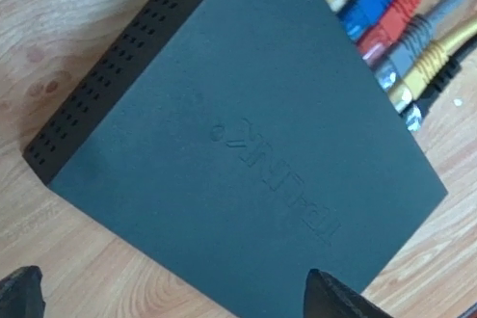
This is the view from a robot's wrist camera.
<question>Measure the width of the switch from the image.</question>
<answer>Just about 98 millimeters.</answer>
